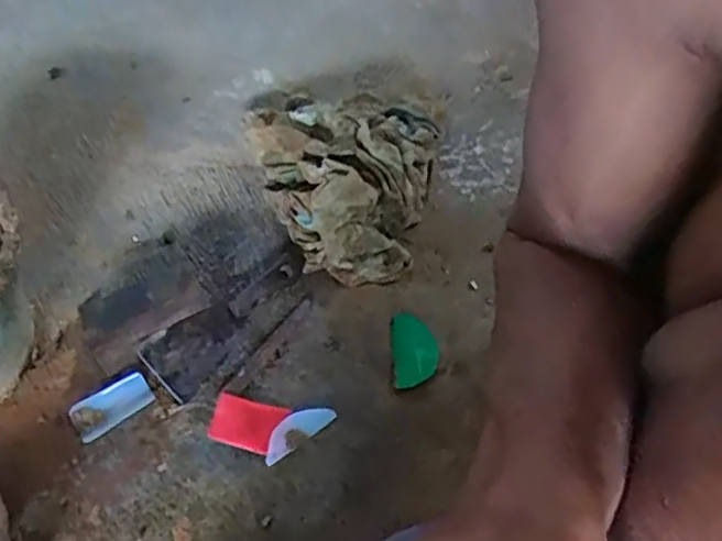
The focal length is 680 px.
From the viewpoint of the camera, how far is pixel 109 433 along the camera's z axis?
2.018 feet

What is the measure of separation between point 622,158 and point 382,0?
1.048 m

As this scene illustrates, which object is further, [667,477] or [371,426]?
[371,426]

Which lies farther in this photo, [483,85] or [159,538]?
[483,85]

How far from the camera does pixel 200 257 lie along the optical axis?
0.740 m

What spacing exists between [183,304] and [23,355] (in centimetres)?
16.0

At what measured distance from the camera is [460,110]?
0.872 meters

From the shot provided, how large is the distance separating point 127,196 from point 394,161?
1.070 ft

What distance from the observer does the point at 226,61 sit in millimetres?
972

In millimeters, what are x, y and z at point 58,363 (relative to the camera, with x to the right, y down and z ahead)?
(-305, 94, 666)

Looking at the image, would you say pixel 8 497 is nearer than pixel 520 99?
Yes

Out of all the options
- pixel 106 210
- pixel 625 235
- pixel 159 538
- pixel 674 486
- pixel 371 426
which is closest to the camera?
pixel 674 486

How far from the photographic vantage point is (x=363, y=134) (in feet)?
2.291

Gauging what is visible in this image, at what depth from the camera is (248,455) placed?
605mm

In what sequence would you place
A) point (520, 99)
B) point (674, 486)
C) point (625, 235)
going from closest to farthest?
point (674, 486), point (625, 235), point (520, 99)

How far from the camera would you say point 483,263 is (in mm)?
732

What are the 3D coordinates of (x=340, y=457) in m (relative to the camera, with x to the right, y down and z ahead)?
(-0.018, 0.168, 0.605)

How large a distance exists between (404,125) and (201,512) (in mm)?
467

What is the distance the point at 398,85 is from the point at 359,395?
43.5 cm

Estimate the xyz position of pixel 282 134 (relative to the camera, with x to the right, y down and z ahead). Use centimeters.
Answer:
(-8.5, -14.7, 73.0)

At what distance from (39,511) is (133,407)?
0.393 feet

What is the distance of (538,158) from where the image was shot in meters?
0.326

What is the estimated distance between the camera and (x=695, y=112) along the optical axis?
26.9 centimetres
